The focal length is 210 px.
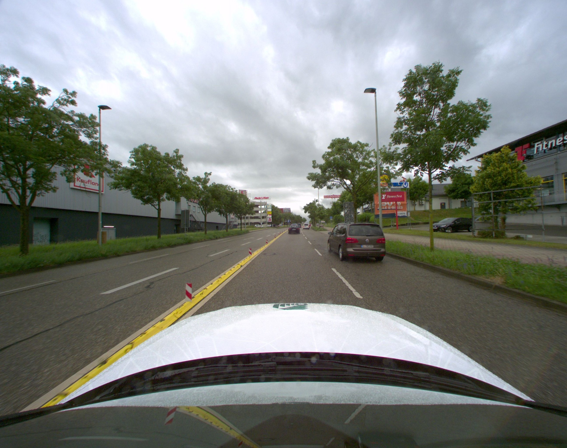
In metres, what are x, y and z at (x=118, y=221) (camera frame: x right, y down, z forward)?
(-24.57, -0.19, 30.82)

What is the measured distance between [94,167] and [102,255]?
16.3 feet

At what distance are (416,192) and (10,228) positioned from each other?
183 feet

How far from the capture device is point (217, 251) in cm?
1312

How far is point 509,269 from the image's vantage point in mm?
5325

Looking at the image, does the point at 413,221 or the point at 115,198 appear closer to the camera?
the point at 115,198

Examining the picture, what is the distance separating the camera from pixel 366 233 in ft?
28.0

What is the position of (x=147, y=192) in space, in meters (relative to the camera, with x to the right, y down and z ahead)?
(-12.77, -2.71, 19.42)

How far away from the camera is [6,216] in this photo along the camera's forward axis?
1882 centimetres

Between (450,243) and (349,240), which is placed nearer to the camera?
(349,240)

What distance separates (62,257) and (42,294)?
7.39m

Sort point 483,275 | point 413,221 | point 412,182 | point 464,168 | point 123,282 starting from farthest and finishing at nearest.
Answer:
1. point 412,182
2. point 413,221
3. point 464,168
4. point 123,282
5. point 483,275

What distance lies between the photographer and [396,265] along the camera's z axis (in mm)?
7817

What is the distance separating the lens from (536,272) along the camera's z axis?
16.2 ft

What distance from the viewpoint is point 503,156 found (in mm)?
13712

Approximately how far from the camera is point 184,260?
10.0 metres

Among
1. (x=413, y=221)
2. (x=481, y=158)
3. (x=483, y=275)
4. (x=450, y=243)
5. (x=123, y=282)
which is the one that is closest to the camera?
(x=483, y=275)

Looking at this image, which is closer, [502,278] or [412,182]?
[502,278]

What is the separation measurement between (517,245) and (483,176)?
20.2ft

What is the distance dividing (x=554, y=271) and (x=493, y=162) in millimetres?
13214

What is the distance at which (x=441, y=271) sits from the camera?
6.64m

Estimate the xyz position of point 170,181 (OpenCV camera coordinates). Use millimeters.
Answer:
(-9660, -3349, 17490)

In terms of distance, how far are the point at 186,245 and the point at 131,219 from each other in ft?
66.6
